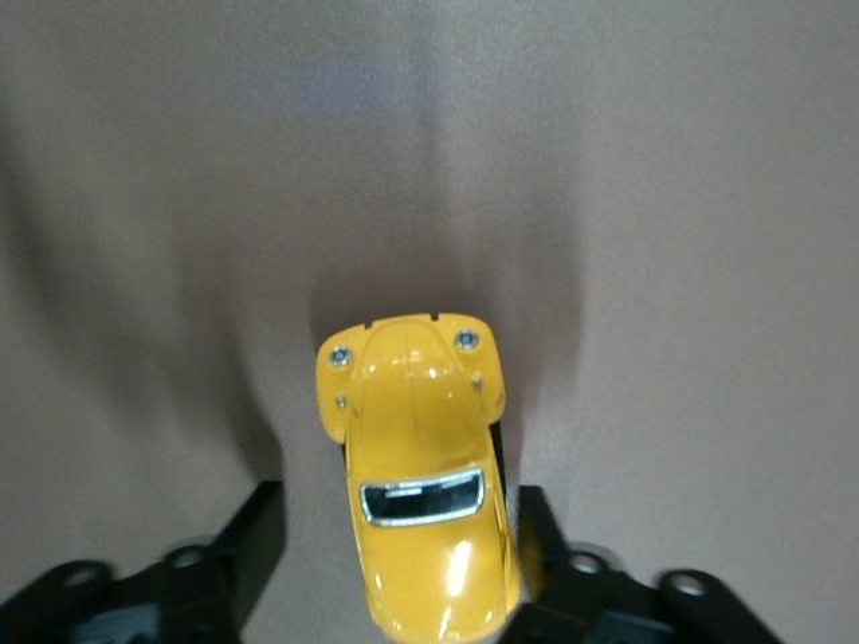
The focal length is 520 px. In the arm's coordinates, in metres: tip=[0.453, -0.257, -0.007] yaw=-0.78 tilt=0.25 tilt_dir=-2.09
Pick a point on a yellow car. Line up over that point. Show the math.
Yellow car: pixel (410, 385)
Going straight down, the gripper lands at: (401, 524)
Error right in the picture ≈ 0.005 m
Error up in the picture ≈ 0.059 m
Picture right, in the arm's axes = (cos(yaw), sin(yaw)) = (cos(-0.78), sin(-0.78)) = (0.711, -0.703)
Picture up, in the arm's axes = (-sin(yaw), cos(yaw)) = (0.703, 0.711)
Move = error right × picture right + error up × picture up = 0.005 × (0.711, -0.703) + 0.059 × (0.703, 0.711) = (0.045, 0.038) m
New position = tip + move = (0.453, -0.257) + (0.045, 0.038) = (0.498, -0.219) m
Length of the move = √(0.045² + 0.038²) = 0.059 m
Lined up already (within 0.02 m)? 0.059 ≥ 0.02, so no
